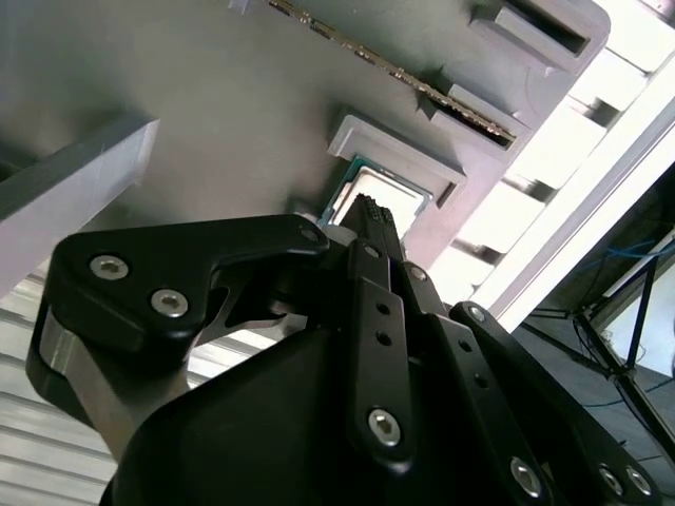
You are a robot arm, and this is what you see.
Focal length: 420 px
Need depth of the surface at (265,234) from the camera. 106 millimeters.
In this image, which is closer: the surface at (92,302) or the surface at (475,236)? The surface at (92,302).
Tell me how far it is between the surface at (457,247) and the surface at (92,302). 176 millimeters.
